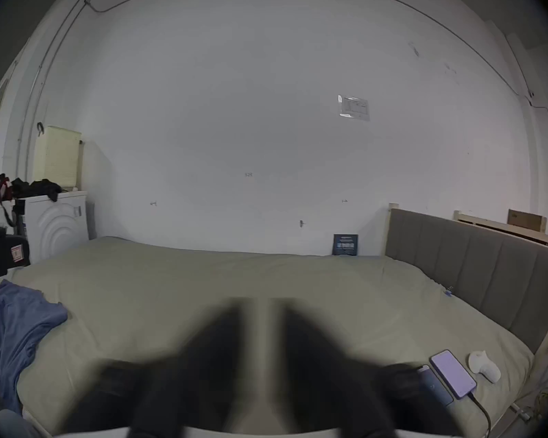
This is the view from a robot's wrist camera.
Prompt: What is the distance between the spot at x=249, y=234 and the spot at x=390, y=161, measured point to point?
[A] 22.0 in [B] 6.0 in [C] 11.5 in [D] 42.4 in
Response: D

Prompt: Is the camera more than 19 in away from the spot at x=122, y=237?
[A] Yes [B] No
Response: A

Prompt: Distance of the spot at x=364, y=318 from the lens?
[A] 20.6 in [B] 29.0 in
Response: A

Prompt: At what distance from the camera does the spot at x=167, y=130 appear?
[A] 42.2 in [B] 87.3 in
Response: A

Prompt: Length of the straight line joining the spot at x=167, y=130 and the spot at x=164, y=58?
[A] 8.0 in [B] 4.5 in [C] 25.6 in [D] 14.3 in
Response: C

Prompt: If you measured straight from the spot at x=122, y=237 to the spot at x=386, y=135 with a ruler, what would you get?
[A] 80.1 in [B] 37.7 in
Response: A

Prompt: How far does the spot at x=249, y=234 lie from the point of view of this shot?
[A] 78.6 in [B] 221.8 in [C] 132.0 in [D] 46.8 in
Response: D

